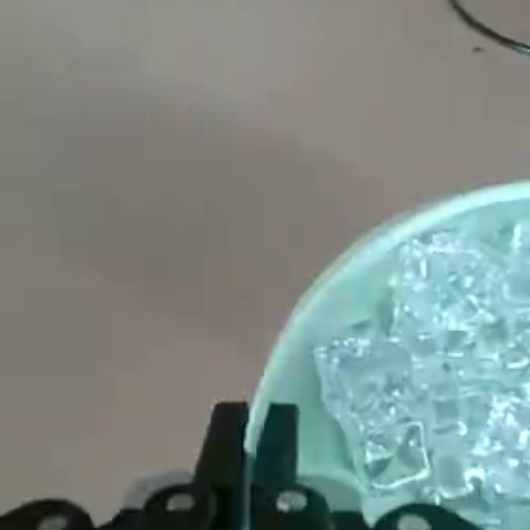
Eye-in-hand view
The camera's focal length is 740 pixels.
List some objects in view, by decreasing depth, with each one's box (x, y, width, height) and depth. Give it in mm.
- clear ice cube: [431, 445, 52, 55]; 177 mm
- clear ice cube: [361, 422, 68, 68]; 177 mm
- clear ice cube: [427, 386, 67, 57]; 177 mm
- clear ice cube: [313, 323, 103, 108]; 175 mm
- clear ice cube: [391, 230, 109, 110]; 171 mm

